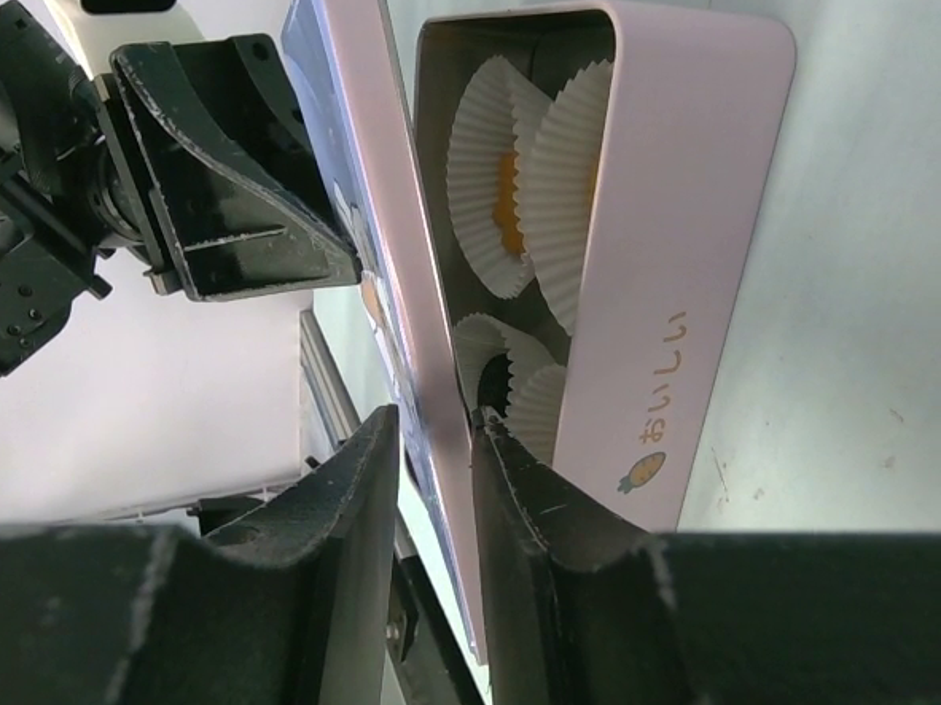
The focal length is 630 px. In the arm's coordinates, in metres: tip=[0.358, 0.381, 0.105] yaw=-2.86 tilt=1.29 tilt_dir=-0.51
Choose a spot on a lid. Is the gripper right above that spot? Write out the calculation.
Lid: pixel (341, 59)
Where the gripper would land: (569, 402)
Gap right in the image ≈ 0.009 m (measured in the arm's xy plane; from this camera angle, the point appears left of the landing spot)
Gap up in the image ≈ 0.078 m
Image right, in the arm's axes = (cos(yaw), sin(yaw)) = (cos(-2.86), sin(-2.86)) = (-0.961, -0.278)
Image up, in the arm's axes = (-sin(yaw), cos(yaw)) = (0.278, -0.961)
Move = gap right · image right + gap up · image up = 0.009 · (-0.961, -0.278) + 0.078 · (0.278, -0.961) = (0.013, -0.077) m
Goal = tip + move = (0.358, 0.381) + (0.013, -0.077) = (0.371, 0.304) m
Length of the move = √(0.013² + (-0.077)²) = 0.078 m
Lined up (within 0.02 m)? 0.078 ≥ 0.02, so no
